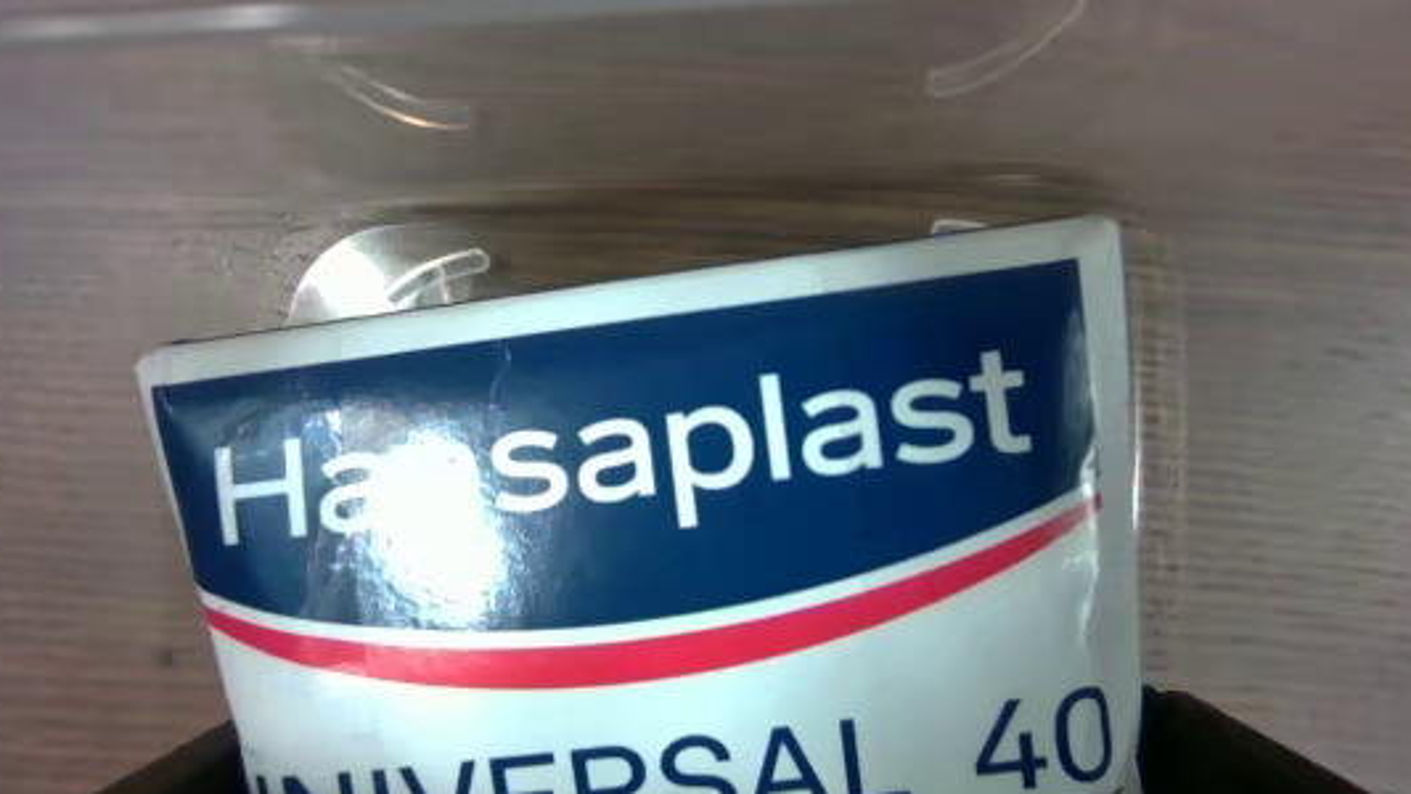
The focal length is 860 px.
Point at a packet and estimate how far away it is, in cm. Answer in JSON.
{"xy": [663, 543], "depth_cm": 6.4}
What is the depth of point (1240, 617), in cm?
11.7
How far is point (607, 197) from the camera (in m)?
0.107
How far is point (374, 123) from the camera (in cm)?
10.6
